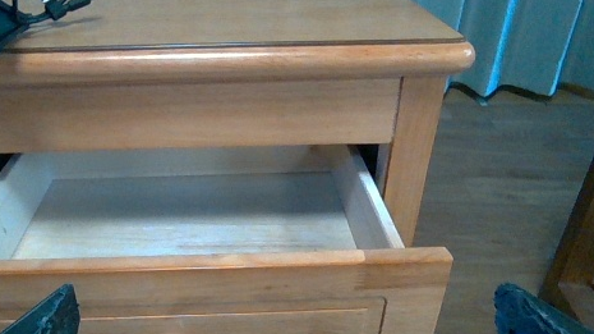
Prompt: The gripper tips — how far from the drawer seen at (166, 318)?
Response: The gap is 247 millimeters.

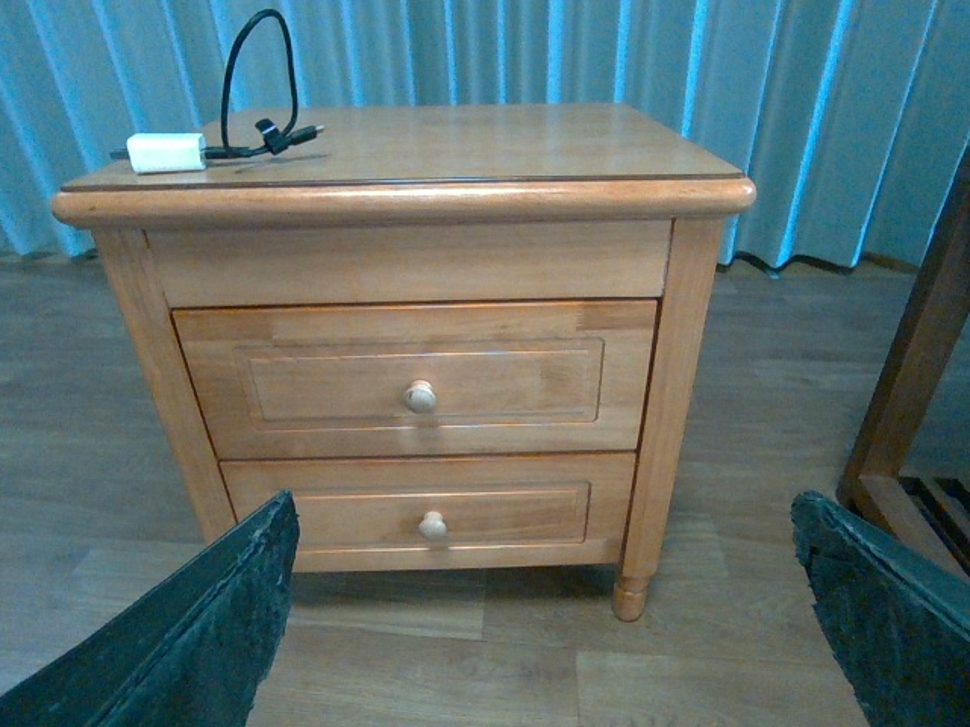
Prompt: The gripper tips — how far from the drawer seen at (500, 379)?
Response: The gap is 385 millimeters.

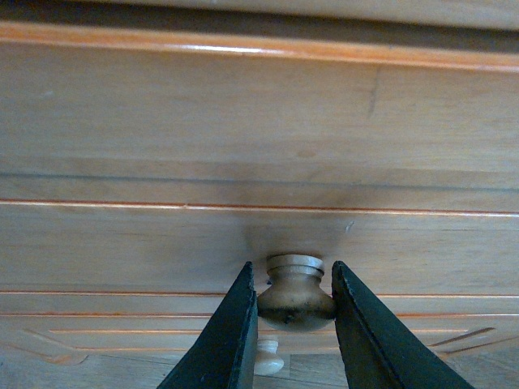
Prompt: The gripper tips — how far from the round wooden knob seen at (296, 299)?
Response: The gap is 14 millimeters.

